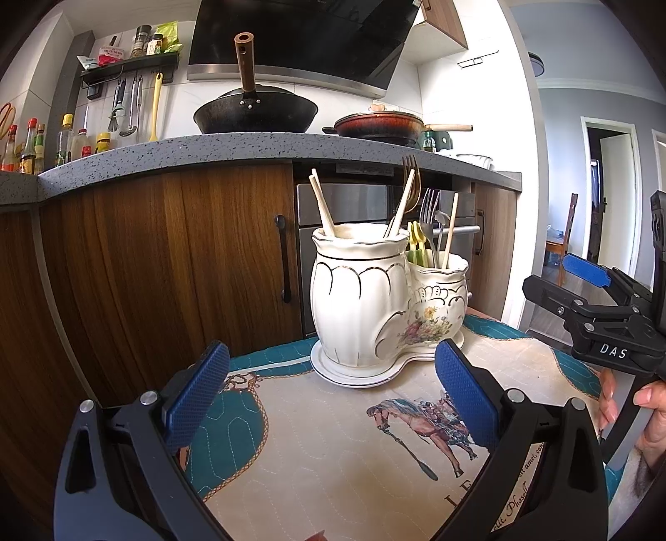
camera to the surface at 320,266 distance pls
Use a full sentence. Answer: From where the picture was taken, the surface at 320,266 is about 0.214 meters away.
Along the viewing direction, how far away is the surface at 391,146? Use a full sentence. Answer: The surface at 391,146 has a depth from the camera of 0.460 meters.
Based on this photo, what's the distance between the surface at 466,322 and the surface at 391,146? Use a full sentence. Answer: As the crow flies, the surface at 466,322 to the surface at 391,146 is 0.358 meters.
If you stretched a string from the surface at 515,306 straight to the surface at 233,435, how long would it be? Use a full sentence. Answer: The Euclidean distance from the surface at 515,306 to the surface at 233,435 measures 1.272 meters.
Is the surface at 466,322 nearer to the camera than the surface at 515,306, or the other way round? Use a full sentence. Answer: Comparing how far the surface at 515,306 and the surface at 466,322 are from the camera, the nearer is the surface at 466,322.
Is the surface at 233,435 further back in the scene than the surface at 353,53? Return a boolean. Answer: False
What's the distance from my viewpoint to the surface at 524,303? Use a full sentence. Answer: In this image, the depth of the surface at 524,303 is roughly 0.949 meters.
